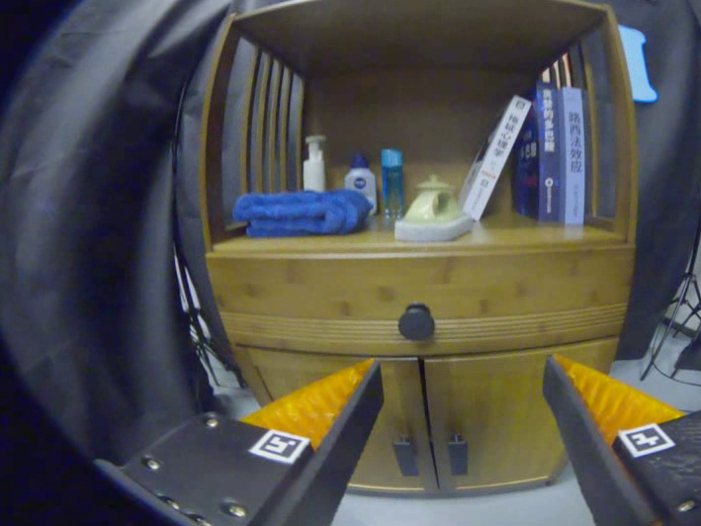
Is the folded blue towel at (302, 213) nearer the camera than the tray at (431, 231) is? (yes/no)
Answer:
no
So how far away from us is point (278, 273) in this picture?
Answer:
around 0.373m
What depth would a depth sensor at the camera report for the round black knob at (416, 322)?
Answer:
around 0.330m
Work out whether the wooden cabinet at (318, 288) or point (229, 222) is the more distant one.
Answer:
point (229, 222)
